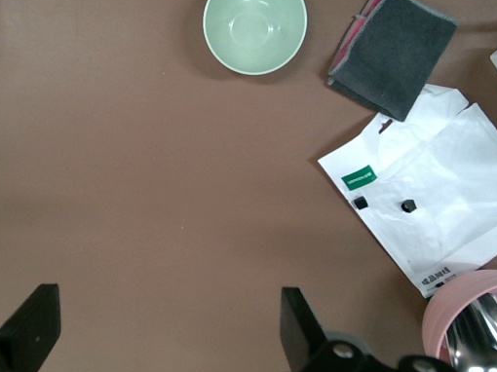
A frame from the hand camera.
does the gripper need to shift left to line up with the green bowl at pixel (255, 10)
(Y/N)
=> N
Going 18 centimetres along the direction the fingers point: short of the green bowl at pixel (255, 10) still? (Y/N)
=> Y
